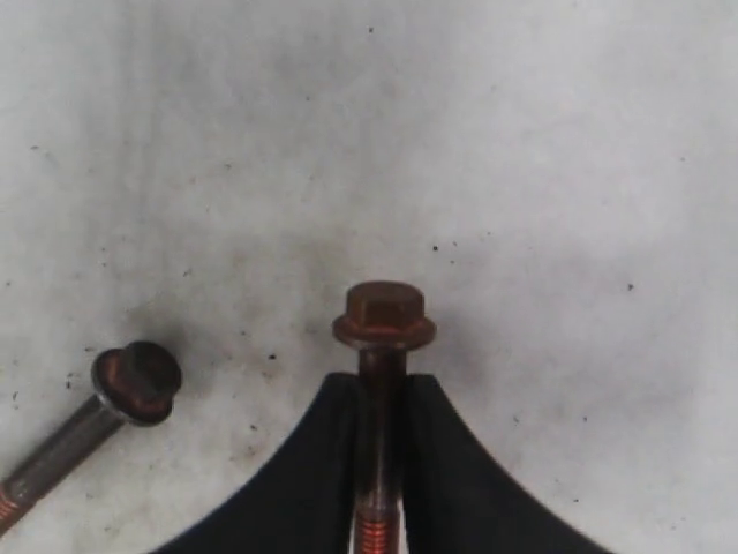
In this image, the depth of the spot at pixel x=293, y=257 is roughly 14 centimeters.
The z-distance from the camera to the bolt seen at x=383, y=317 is 10 centimeters.
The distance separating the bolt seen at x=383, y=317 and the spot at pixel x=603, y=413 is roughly 7 centimeters.
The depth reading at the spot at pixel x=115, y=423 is 13 centimeters.
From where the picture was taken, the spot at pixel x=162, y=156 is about 13 centimeters away.
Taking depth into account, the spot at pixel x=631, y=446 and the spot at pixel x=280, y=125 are 11 centimeters apart.
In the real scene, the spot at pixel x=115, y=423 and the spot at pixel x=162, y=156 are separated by 6 centimeters, point to point.
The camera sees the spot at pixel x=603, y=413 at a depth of 14 centimeters.
